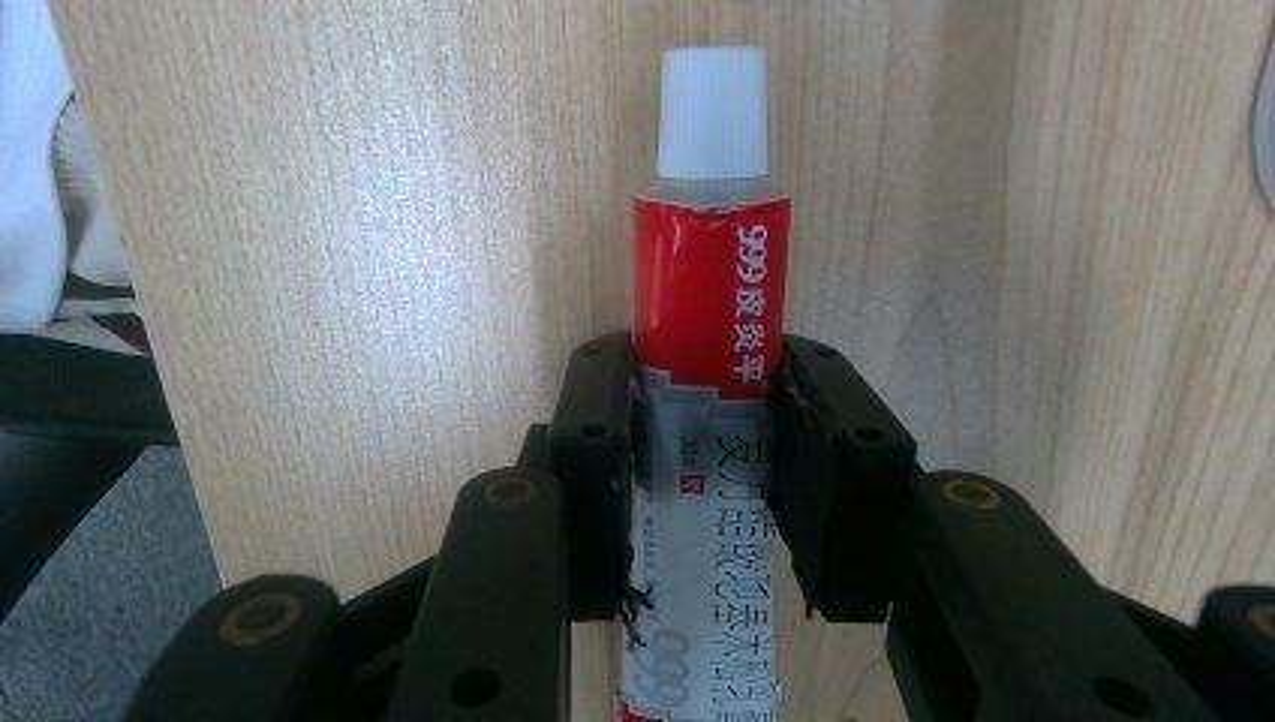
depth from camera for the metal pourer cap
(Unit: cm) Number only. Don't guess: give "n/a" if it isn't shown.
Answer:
n/a
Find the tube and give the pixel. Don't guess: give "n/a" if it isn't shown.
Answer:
x=705, y=257
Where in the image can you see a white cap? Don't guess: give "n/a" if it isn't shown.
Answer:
x=717, y=115
